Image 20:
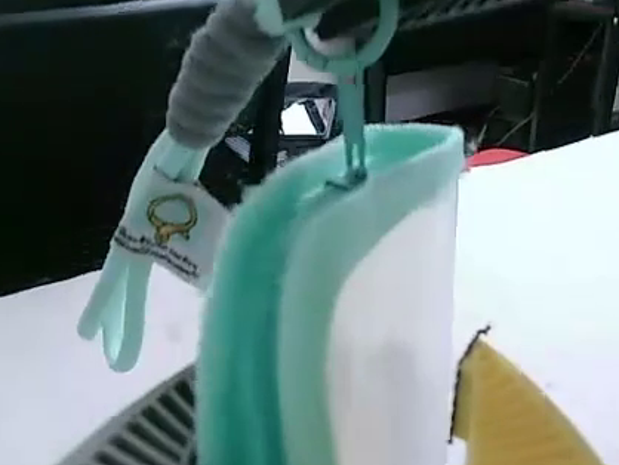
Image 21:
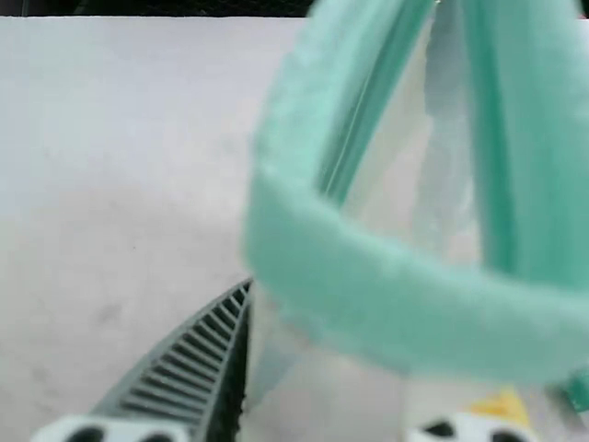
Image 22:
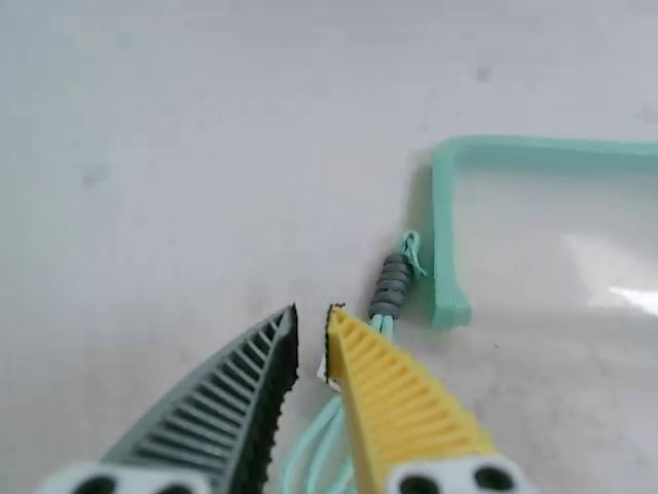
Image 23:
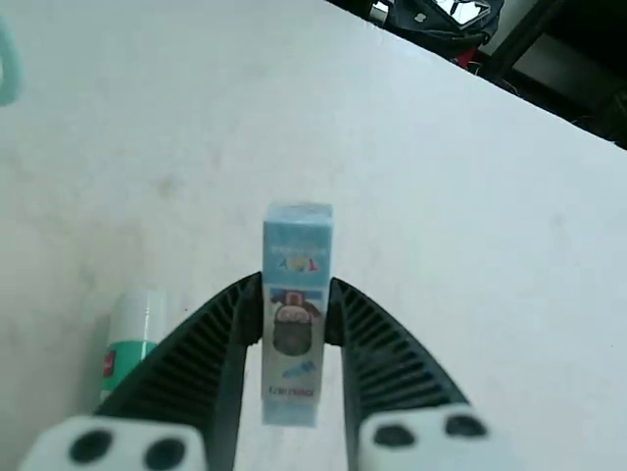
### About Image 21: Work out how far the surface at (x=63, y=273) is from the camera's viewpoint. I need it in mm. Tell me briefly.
Along the camera's viewing axis, the surface at (x=63, y=273) is 245mm out.

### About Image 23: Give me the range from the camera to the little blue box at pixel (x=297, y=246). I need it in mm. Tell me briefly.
From the lens, the little blue box at pixel (x=297, y=246) is about 123mm away.

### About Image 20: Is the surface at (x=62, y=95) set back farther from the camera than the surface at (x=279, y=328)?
Yes.

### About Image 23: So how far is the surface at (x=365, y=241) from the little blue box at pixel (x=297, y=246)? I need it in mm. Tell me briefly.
Between the surface at (x=365, y=241) and the little blue box at pixel (x=297, y=246), the distance is 166mm.

